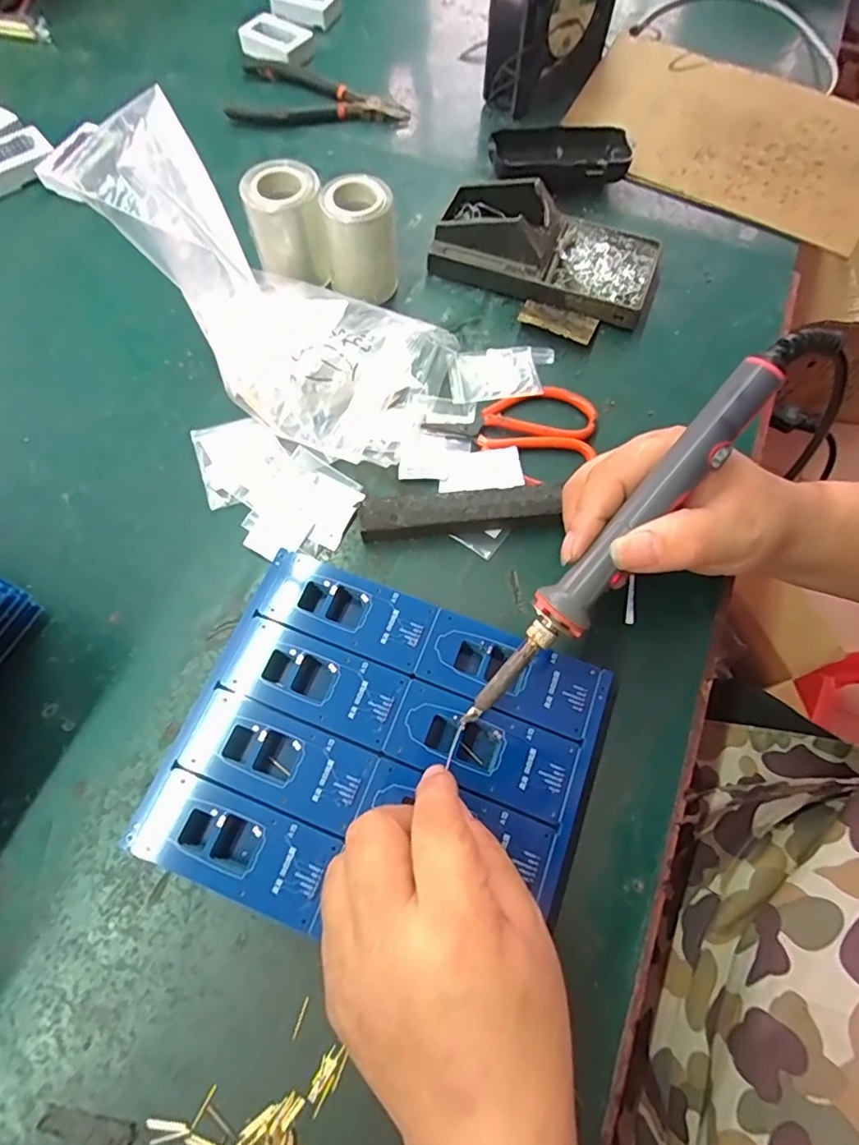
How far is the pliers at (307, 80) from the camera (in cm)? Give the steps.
Opposite edges: (225, 112), (410, 112)
True span across the line of sight ≈ 16.6 cm
Apparent span = 410 − 225 = 185 px
Focal length ≈ 550 px
Distance from the camera = focal length × true span / apparent span = 550 × 16.6 / 185 = 49.4 cm
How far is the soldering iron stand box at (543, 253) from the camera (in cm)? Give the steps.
Opposite edges: (441, 218), (656, 278)
True span across the line of sight ≈ 16.4 cm
Apparent span = √((656 − 441)² + (278 − 218)²) = 223 px
Distance from the camera = focal length × true span / apparent span = 550 × 16.4 / 223 = 40.4 cm
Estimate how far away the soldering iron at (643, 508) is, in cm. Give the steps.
Opposite edges: (818, 330), (462, 727)
True span across the line of sight ≈ 23.6 cm
Apparent span = √((818 − 462)² + (727 − 330)²) = 533 px
Distance from the camera = focal length × true span / apparent span = 550 × 23.6 / 533 = 24.4 cm
